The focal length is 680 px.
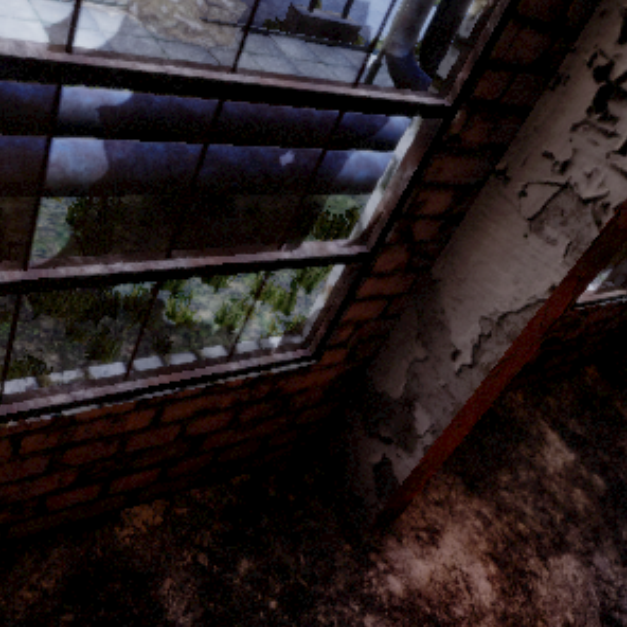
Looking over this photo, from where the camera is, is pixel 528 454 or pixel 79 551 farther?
pixel 528 454

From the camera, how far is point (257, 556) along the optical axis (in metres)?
5.31

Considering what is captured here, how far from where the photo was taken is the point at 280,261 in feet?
12.7

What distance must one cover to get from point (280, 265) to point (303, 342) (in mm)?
1138

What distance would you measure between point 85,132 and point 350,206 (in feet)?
14.2

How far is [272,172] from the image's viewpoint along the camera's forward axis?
25.9 feet

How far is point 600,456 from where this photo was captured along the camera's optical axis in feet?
25.1

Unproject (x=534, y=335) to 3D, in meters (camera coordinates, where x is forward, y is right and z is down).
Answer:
(4.43, 1.45, 0.12)

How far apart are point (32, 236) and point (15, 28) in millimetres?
5078

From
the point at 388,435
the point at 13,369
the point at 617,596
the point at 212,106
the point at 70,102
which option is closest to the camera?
the point at 388,435

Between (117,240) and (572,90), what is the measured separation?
18.2 feet

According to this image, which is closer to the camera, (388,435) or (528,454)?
(388,435)

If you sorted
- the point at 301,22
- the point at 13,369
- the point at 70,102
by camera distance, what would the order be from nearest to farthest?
the point at 13,369 < the point at 70,102 < the point at 301,22

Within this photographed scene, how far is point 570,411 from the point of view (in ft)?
26.2

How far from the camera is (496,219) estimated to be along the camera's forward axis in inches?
168

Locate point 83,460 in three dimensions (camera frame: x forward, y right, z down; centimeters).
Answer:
(432, -141, 87)

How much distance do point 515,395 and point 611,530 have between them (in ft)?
5.38

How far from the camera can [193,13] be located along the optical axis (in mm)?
13117

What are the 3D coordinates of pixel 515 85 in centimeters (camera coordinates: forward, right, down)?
(371, 115, -131)

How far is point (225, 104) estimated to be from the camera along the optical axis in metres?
8.40

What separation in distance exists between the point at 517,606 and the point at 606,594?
1152 millimetres

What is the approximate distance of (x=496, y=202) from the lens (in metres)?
4.26

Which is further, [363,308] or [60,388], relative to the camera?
[363,308]
